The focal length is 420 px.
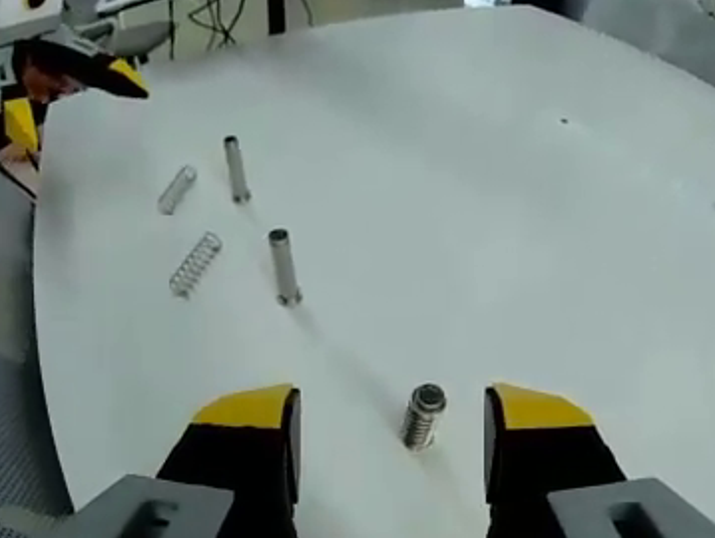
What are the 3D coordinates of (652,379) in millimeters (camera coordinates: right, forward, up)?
(193, 226, -82)

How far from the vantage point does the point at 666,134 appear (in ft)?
1.530

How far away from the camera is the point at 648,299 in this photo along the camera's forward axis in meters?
0.272

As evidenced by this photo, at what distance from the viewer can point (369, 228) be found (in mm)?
328

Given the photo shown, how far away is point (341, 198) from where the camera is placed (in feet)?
1.155

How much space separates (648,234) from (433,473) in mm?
291

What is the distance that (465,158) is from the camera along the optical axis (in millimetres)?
398

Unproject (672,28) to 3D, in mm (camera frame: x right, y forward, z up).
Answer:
(782, 700, 563)

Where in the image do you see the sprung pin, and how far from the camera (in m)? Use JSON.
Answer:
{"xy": [421, 417], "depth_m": 0.184}

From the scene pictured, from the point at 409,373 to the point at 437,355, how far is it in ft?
0.070

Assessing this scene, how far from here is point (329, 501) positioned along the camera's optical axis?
0.627 feet

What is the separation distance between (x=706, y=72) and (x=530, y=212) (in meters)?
0.860

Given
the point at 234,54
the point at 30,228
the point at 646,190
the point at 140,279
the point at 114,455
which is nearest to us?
the point at 114,455

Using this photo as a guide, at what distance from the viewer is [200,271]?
0.294 metres

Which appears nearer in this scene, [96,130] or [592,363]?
[592,363]

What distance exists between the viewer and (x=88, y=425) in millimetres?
206

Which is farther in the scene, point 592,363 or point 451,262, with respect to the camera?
point 451,262
